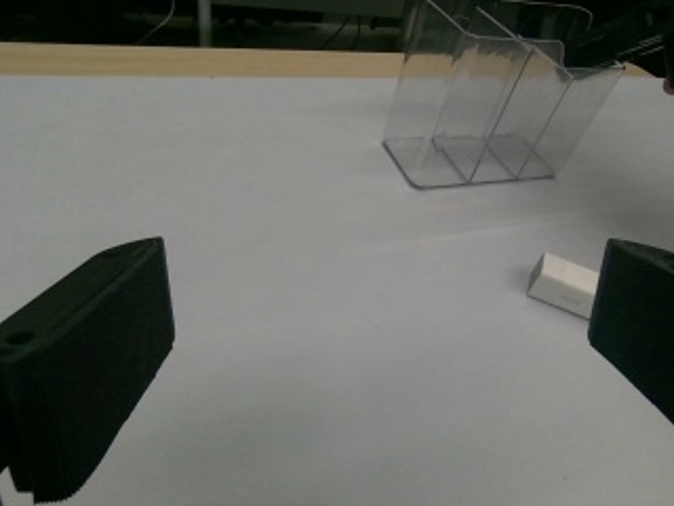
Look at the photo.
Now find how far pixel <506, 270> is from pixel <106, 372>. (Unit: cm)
around 23.5 cm

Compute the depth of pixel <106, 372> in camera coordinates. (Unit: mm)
around 71 mm

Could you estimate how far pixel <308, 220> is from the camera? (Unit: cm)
around 26.6 cm

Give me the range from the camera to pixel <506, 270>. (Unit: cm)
around 26.4 cm

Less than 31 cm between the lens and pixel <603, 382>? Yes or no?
yes

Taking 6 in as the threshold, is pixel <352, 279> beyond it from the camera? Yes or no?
yes

